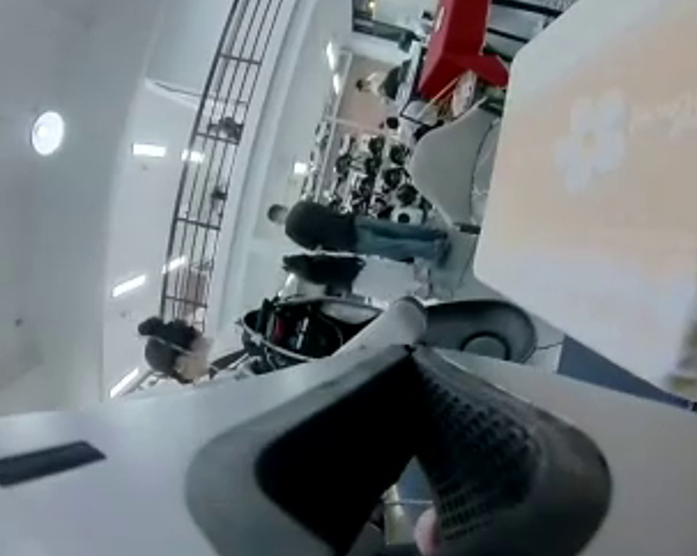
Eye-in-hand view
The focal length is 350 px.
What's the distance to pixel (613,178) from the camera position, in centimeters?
It's about 38.2 centimeters away.
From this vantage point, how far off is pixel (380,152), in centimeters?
It's roughly 505.5 centimeters from the lens.
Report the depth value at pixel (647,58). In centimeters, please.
The camera is 29.2 centimeters from pixel (647,58).
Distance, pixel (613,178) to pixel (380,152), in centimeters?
The distance is about 499.8 centimeters.
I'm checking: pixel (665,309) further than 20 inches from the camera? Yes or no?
No
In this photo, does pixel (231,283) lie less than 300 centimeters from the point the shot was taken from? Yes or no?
No
